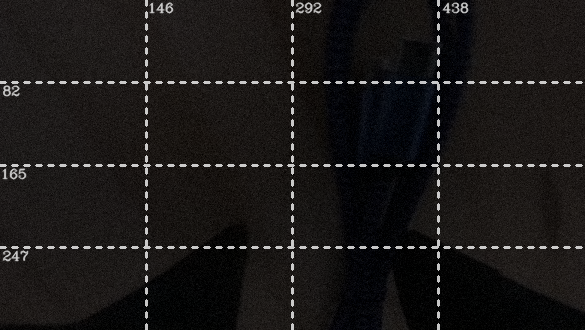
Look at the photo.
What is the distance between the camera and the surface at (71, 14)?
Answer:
7.5 centimetres
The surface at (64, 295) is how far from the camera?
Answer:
10.1 centimetres
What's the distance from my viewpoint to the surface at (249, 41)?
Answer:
7.9 centimetres
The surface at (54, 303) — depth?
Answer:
10.2 centimetres
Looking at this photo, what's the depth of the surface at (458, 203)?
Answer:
9.6 centimetres
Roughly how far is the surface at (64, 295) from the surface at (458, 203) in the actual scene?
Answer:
10.2 centimetres
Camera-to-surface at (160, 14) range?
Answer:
7.6 centimetres
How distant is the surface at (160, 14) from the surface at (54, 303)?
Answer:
7.9 centimetres
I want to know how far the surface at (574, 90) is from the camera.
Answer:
8.7 centimetres
